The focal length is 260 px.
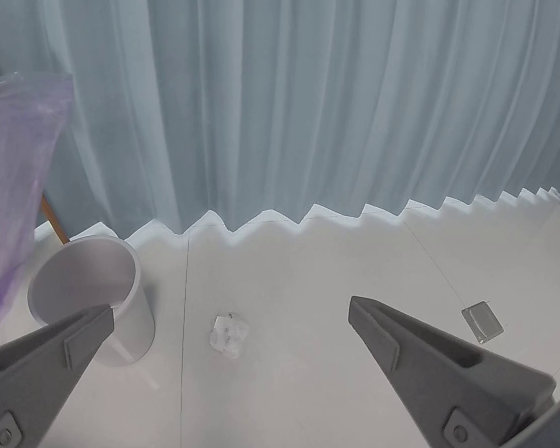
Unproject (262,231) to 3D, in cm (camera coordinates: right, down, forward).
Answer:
(-5.3, 2.3, 83.3)

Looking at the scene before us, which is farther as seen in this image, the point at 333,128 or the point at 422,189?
the point at 422,189

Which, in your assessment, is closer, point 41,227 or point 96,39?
point 96,39

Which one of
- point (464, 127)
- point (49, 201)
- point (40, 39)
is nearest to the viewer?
point (40, 39)

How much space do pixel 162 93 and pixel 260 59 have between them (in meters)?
0.235

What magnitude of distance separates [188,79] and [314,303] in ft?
2.067

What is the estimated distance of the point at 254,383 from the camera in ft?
1.681

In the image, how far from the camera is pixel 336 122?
657 mm

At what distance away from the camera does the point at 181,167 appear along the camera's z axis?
63.8 centimetres

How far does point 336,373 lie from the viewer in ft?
1.770

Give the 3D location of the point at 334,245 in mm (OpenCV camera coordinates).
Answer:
(166, 66, 805)

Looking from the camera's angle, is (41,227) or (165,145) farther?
(41,227)

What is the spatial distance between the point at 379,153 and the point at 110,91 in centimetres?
74.4

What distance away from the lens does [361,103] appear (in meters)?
0.633

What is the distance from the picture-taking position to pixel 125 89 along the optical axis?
505 mm

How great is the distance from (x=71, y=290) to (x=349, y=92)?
81.9cm

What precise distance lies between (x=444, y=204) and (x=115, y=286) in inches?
45.37

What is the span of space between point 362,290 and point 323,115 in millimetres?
466

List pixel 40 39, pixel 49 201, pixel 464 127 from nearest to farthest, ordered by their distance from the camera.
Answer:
pixel 40 39 → pixel 49 201 → pixel 464 127

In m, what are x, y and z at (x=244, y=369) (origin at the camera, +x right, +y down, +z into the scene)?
(-0.065, 0.315, 0.532)

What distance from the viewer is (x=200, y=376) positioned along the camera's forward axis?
508mm

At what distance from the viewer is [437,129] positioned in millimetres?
714

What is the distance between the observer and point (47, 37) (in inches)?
13.83
